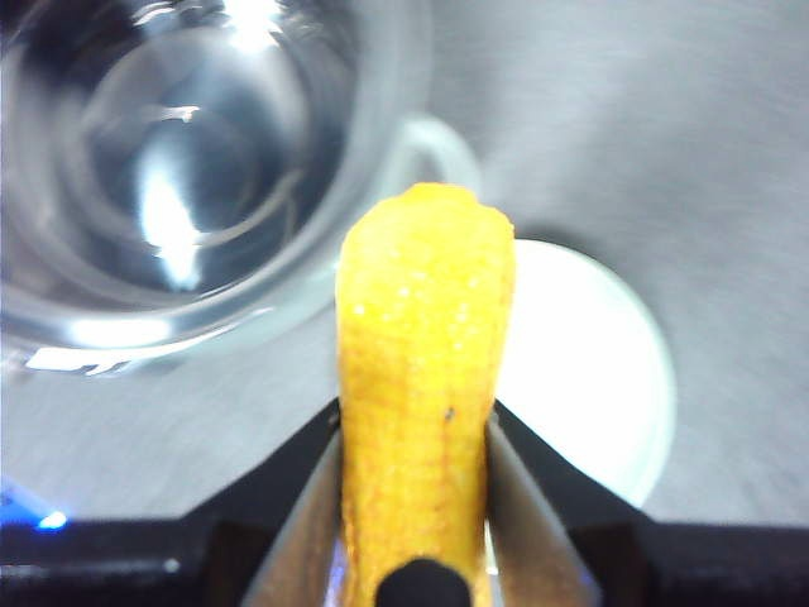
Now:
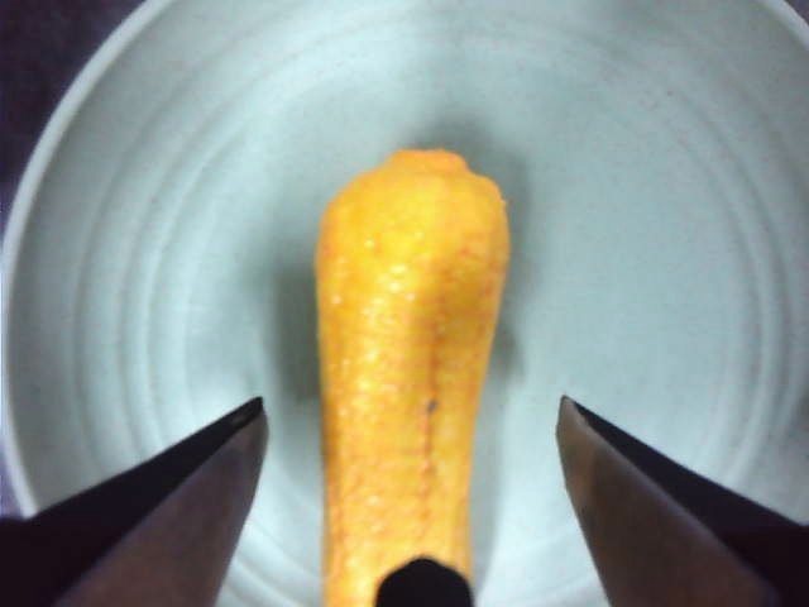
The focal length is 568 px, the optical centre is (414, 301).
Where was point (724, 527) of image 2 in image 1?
on the gripper
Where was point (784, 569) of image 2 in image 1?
on the gripper
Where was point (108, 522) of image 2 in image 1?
on the gripper
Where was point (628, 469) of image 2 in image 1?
on the gripper
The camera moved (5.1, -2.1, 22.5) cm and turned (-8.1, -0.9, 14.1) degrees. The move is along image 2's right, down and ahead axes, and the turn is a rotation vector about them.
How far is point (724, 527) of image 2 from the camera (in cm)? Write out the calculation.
Match in image 1: it moves with the camera, so can't triangulate
Estimated depth ≈ 7.9 cm
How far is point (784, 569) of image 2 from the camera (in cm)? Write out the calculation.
Match in image 1: it moves with the camera, so can't triangulate
Estimated depth ≈ 6.2 cm
